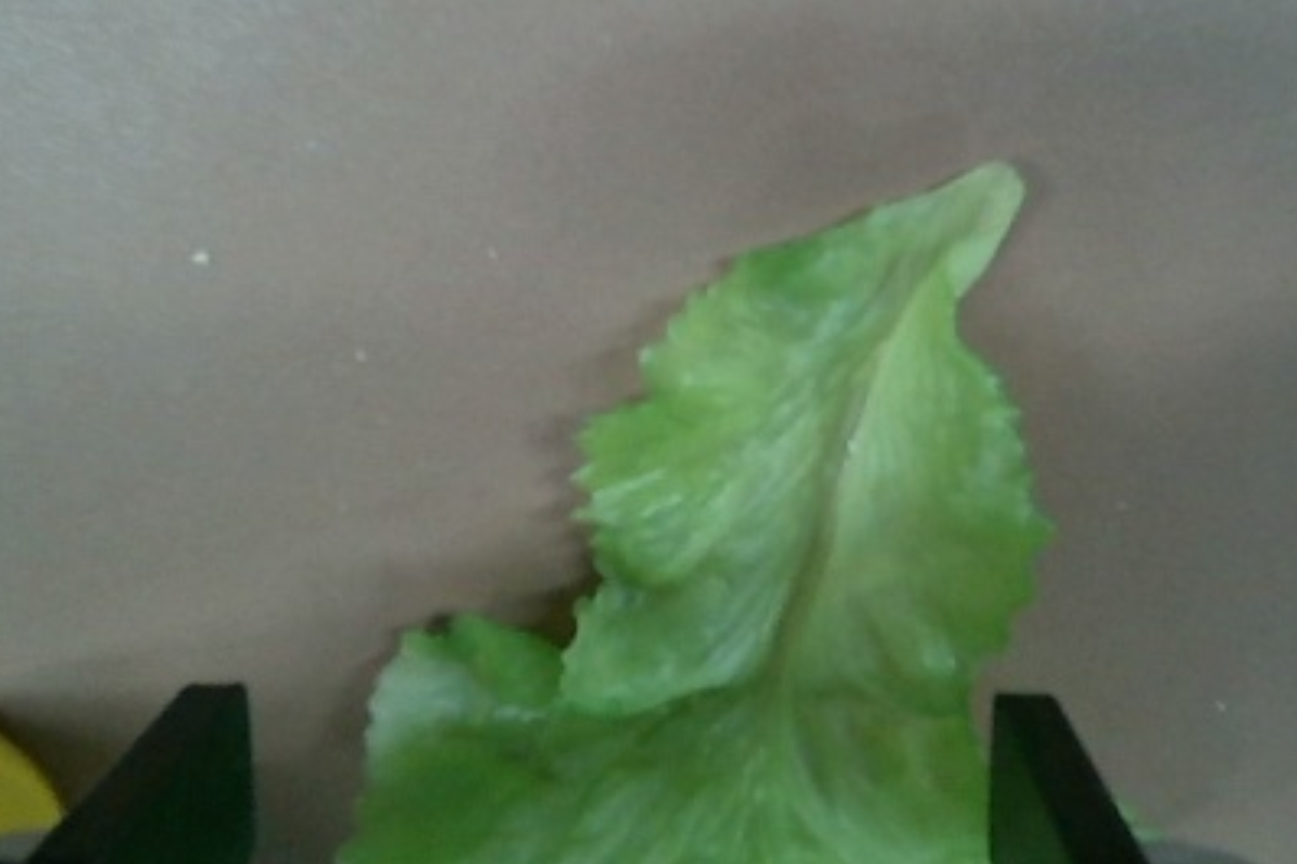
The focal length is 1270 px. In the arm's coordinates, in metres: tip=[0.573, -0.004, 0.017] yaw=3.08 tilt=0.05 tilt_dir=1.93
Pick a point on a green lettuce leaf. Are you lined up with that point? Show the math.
Green lettuce leaf: pixel (689, 826)
Where the gripper would land: (634, 678)
Offset right in the picture ≈ 0.006 m
Offset up in the picture ≈ -0.024 m
Picture right, in the arm's axes = (cos(yaw), sin(yaw)) = (cos(3.08), sin(3.08)) = (-0.998, 0.062)
Picture up, in the arm's axes = (-sin(yaw), cos(yaw)) = (-0.062, -0.998)
Move = offset right · picture right + offset up · picture up = 0.006 · (-0.998, 0.062) + (-0.024) · (-0.062, -0.998) = (-0.005, 0.024) m
New position = tip + move = (0.573, -0.004) + (-0.005, 0.024) = (0.568, 0.020) m
Length of the move = √((-0.005)² + 0.024²) = 0.025 m
Lined up (within 0.02 m)? 0.025 ≥ 0.02, so no
